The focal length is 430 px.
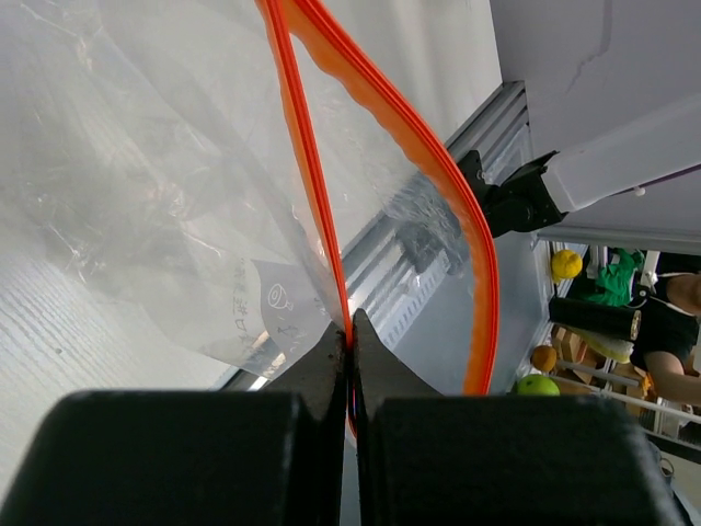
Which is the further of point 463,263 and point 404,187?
point 463,263

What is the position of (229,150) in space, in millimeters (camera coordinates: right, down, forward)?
(-97, -90, 331)

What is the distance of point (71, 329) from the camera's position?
25.7 centimetres

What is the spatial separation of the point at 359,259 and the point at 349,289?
34 mm

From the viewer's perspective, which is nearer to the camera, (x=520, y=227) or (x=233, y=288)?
(x=233, y=288)

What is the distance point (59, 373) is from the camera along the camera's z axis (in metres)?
0.26

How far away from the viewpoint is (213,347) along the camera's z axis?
1.092 feet

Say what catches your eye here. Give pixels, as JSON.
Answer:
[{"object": "clear bag", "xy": [141, 197]}]

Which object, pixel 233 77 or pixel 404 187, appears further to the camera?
pixel 404 187

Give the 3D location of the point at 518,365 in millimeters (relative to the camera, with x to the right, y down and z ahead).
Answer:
(341, 206, 886)

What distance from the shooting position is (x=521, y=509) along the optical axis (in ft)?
0.10

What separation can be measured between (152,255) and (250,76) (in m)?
0.16

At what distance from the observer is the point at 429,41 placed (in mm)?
502

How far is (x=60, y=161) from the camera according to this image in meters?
0.24

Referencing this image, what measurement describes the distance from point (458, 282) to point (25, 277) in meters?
0.52

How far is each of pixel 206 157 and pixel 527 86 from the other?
0.60 metres

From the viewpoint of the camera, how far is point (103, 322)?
0.27 m

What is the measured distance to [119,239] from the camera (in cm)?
27.2
